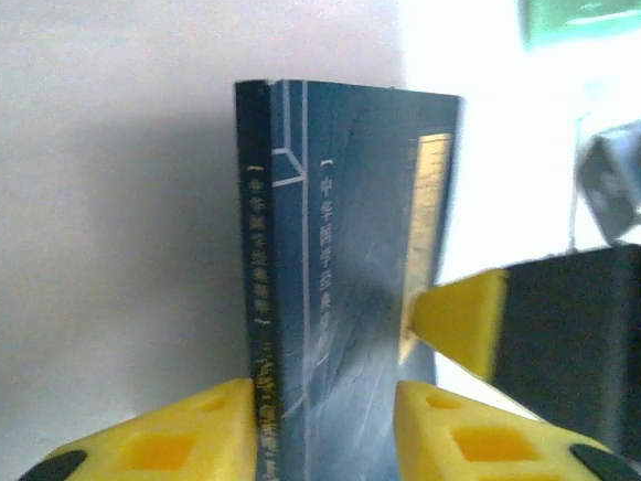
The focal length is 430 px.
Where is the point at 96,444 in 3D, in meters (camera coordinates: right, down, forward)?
(-0.034, 0.031, 0.066)

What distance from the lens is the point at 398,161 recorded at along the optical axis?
12.2 cm

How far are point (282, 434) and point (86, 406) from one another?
0.052 metres

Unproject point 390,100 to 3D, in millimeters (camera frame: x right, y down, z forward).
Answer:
(18, -36, 111)

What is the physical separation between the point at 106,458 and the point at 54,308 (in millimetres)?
47

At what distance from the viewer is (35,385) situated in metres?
0.095

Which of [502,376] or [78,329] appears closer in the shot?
[78,329]

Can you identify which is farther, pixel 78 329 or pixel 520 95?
pixel 520 95

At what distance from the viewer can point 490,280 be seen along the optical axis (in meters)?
0.130

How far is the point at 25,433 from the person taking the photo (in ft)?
0.311

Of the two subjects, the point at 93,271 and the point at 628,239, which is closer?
the point at 93,271

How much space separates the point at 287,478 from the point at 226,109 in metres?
0.094

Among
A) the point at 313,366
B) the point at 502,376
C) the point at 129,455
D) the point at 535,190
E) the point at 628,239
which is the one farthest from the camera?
the point at 535,190

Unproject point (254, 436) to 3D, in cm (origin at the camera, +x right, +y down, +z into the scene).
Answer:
(-1.4, 4.1, 9.0)

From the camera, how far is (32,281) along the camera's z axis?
9.2 centimetres

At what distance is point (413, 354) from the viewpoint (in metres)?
0.164

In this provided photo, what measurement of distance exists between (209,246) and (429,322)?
77mm

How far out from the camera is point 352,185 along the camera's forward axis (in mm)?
98

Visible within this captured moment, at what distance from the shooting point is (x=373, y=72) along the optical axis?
0.551ft

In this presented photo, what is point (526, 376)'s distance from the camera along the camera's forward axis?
11.9 centimetres

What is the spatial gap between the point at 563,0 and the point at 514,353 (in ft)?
0.747

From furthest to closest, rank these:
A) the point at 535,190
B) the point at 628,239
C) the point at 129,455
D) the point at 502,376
the point at 535,190
the point at 628,239
the point at 502,376
the point at 129,455

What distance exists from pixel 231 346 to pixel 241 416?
5.7cm
